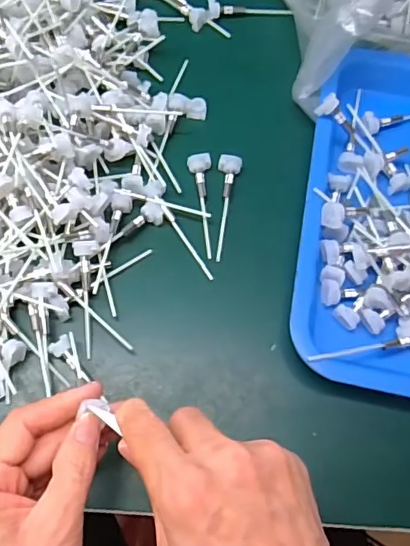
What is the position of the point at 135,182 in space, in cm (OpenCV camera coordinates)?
(-5.5, -7.1, 40.6)

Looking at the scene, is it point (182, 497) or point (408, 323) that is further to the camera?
point (408, 323)

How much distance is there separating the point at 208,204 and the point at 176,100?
99 millimetres

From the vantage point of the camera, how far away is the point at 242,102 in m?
0.467

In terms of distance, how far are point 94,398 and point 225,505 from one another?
10.1 centimetres

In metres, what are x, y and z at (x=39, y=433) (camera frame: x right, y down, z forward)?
(-0.086, 0.083, 0.267)

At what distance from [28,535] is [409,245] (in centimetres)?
29.8

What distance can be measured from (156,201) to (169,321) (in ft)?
0.311

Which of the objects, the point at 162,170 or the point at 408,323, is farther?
the point at 162,170

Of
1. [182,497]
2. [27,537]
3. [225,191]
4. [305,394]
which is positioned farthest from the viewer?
[225,191]

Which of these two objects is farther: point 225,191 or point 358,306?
point 225,191

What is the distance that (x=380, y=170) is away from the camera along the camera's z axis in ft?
1.395

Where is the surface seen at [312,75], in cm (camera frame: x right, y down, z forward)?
(8.6, -15.9, 41.7)

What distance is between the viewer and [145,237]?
1.324ft

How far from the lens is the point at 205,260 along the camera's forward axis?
1.308 ft

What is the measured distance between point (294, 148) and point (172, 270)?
15.1cm

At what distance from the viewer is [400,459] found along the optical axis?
1.167 feet

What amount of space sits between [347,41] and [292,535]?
33.6cm

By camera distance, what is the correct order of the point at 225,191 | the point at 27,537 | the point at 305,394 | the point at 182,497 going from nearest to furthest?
1. the point at 182,497
2. the point at 27,537
3. the point at 305,394
4. the point at 225,191

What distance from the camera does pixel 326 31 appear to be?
40.0cm

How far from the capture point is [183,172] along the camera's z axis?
0.423 meters

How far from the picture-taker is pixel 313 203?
387 millimetres

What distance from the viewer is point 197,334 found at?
377 millimetres
